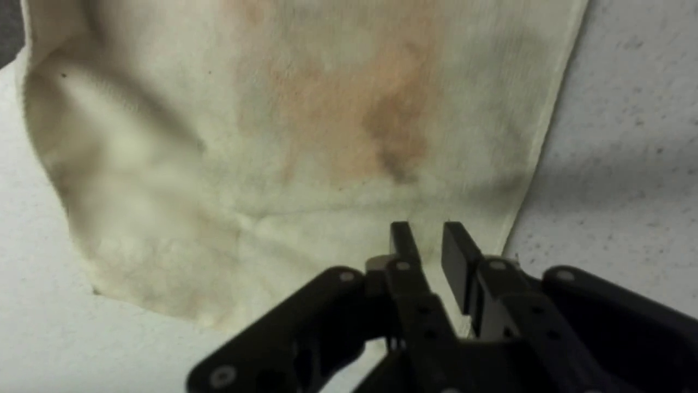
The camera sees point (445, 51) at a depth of 183 mm.
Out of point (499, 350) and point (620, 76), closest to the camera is point (499, 350).
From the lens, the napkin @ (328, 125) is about 214 mm away.
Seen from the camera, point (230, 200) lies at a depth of 255 mm.
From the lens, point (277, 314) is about 104 mm away.
